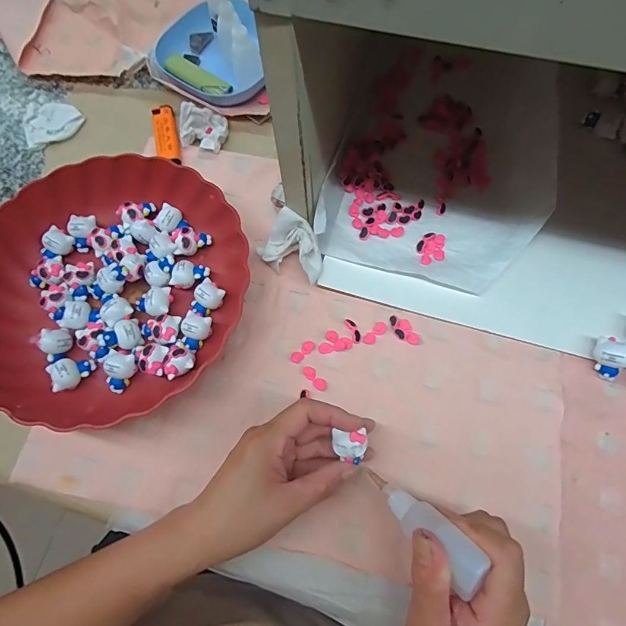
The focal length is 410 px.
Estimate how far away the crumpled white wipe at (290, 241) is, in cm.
37.0
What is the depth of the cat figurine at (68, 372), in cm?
34.8
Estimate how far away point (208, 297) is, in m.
0.36
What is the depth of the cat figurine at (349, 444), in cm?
30.0
